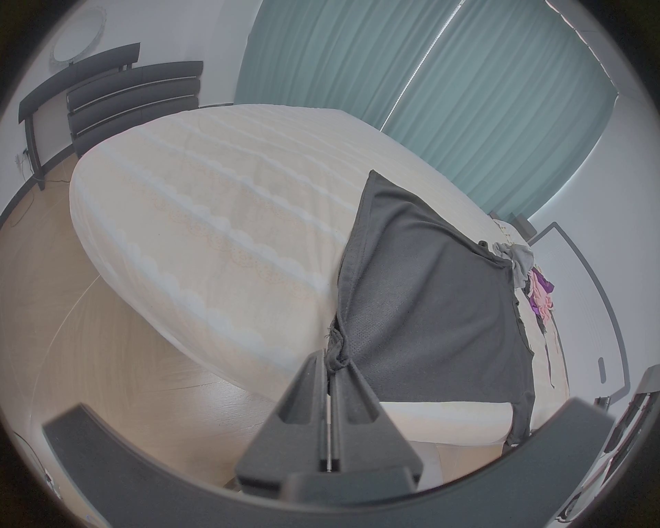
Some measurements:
is point column 212, row 355 closer than 10cm to the camera
no
Distance of point column 246, row 297 from the lens? I need it in centimeters.
Depth: 14.0cm.
How far from the camera would you say point column 390, row 130 is? I need it in centimeters.
About 128.4cm.
whats closer to the camera point column 452, row 144 or point column 204, row 345
Point column 204, row 345 is nearer the lens.
